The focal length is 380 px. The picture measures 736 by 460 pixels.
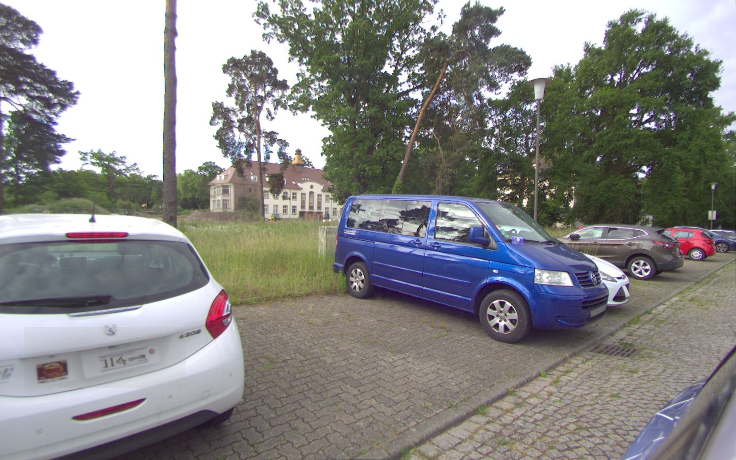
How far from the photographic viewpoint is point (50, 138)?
35.4 metres

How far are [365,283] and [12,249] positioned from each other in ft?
18.2

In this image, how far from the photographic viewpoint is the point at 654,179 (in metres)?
42.8

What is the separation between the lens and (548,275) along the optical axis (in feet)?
15.8

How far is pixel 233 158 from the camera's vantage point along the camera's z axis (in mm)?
47882

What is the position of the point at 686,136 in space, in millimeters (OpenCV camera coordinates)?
(35380, -9412, 41653)

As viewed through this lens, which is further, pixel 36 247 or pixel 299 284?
pixel 299 284

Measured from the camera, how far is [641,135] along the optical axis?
136ft

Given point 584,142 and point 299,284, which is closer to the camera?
point 299,284

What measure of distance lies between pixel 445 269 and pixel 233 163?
46.3 m

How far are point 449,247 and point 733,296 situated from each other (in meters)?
7.66

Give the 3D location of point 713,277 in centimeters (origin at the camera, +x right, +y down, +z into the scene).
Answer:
(1104, 157, 1200)

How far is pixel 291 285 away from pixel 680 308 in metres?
7.52

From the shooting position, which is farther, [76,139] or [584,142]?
[584,142]

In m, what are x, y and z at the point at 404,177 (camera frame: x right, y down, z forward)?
(4.18, -4.69, 38.65)

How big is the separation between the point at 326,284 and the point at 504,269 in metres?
3.64

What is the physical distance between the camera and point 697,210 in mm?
66698

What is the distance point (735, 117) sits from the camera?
66823 millimetres

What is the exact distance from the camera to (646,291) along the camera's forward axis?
8.88m

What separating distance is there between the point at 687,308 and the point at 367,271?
6289mm

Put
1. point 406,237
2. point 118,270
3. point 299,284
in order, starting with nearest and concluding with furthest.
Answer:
point 118,270 < point 406,237 < point 299,284

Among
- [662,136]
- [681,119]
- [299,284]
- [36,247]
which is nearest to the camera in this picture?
[36,247]

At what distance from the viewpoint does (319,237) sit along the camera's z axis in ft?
28.2
